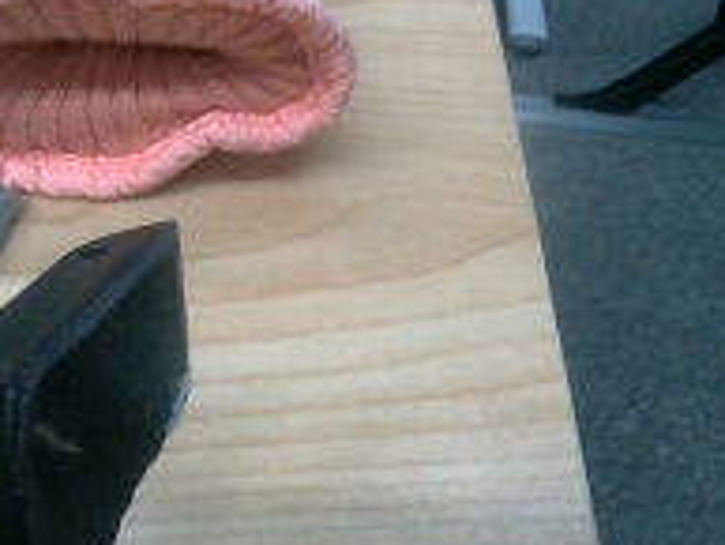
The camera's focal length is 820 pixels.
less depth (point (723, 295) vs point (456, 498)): Point (456, 498).
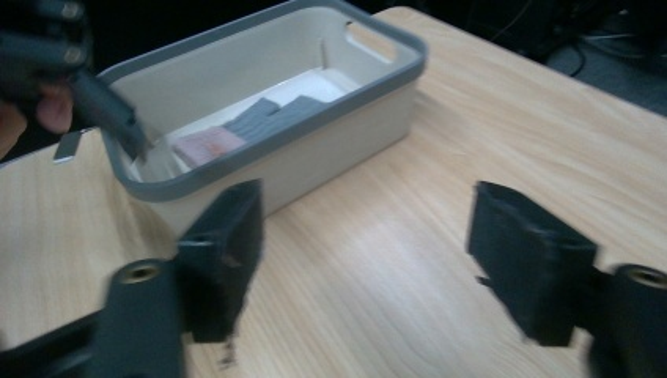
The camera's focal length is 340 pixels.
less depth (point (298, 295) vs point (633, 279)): Point (633, 279).
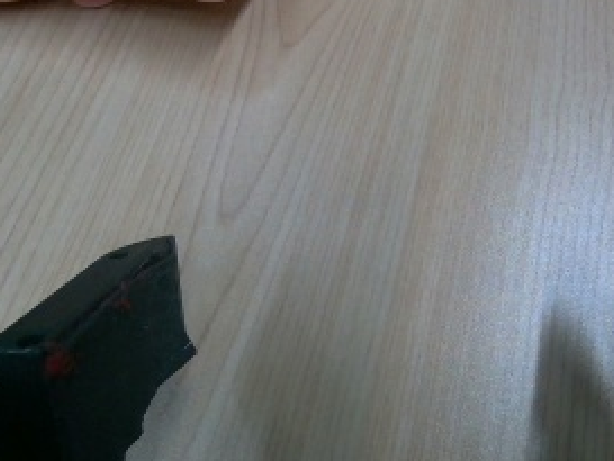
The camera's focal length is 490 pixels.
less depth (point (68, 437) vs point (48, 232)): Point (68, 437).
